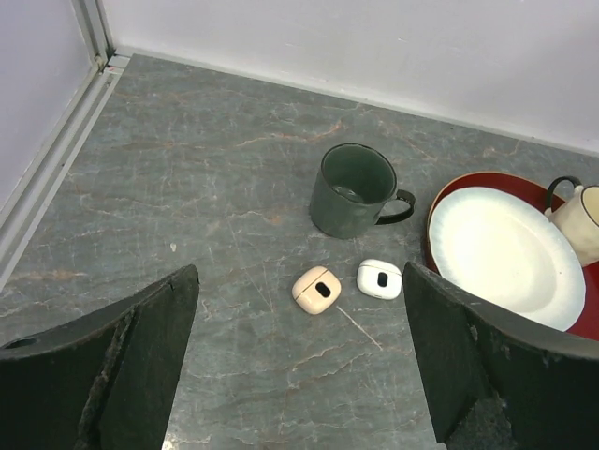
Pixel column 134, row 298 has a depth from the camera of 107 mm.
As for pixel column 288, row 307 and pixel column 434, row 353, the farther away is pixel column 288, row 307.
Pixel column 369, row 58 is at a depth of 595 mm.
